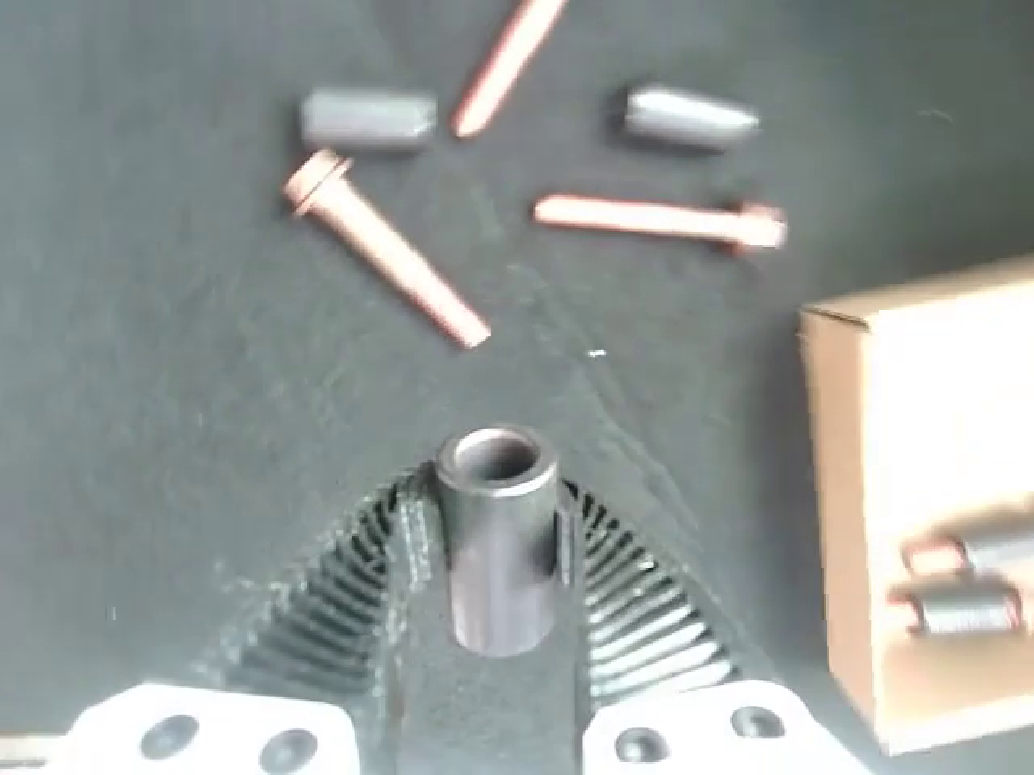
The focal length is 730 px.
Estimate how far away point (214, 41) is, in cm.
20.8
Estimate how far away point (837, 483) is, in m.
0.266
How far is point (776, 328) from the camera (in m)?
0.259
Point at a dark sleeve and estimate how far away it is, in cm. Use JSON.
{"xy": [496, 551], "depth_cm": 11.9}
